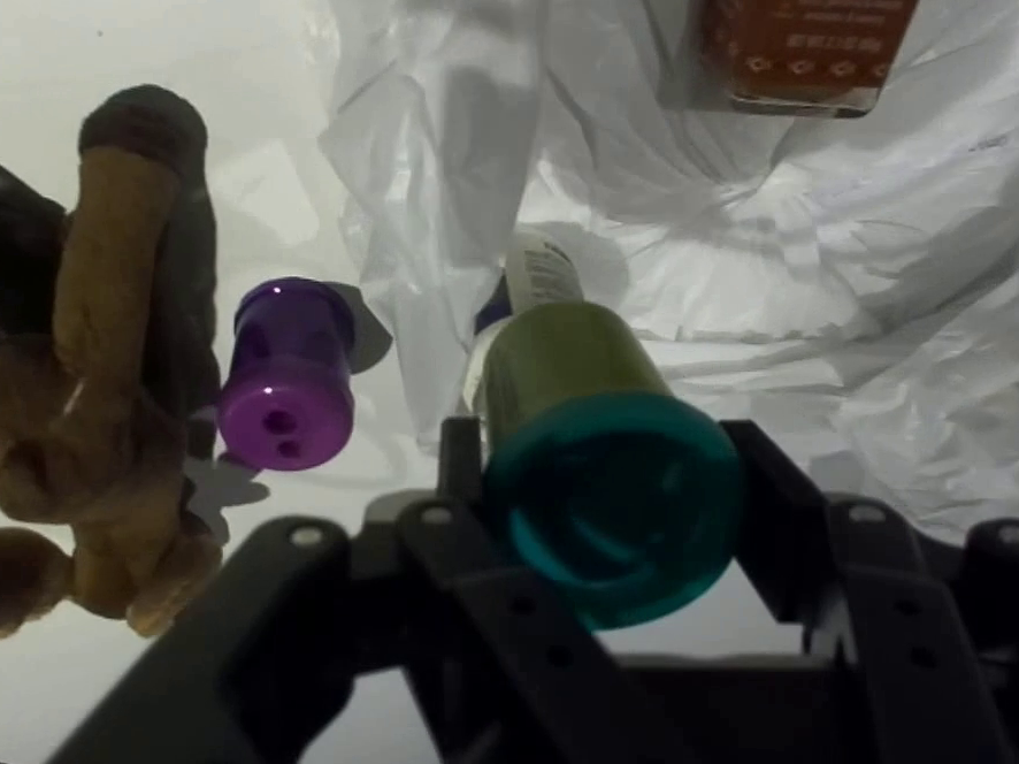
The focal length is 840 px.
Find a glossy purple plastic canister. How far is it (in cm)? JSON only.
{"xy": [286, 377], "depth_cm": 27.2}
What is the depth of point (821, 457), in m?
0.336
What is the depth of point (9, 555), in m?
0.311
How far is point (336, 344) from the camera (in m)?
0.309
